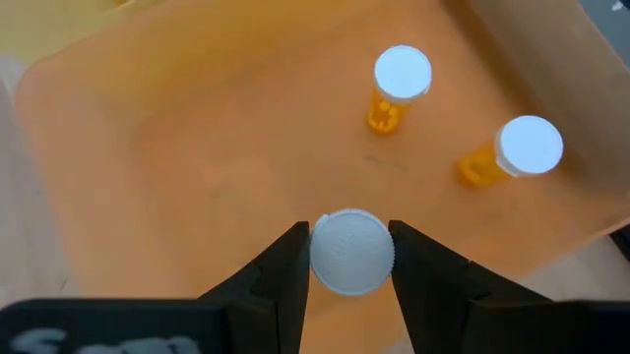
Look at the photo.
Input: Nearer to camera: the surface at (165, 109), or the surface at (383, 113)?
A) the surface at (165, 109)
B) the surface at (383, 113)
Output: B) the surface at (383, 113)
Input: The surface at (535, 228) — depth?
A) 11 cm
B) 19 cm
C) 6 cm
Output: B) 19 cm
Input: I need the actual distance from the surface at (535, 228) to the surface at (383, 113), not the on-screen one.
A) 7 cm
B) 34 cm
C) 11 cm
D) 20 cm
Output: C) 11 cm
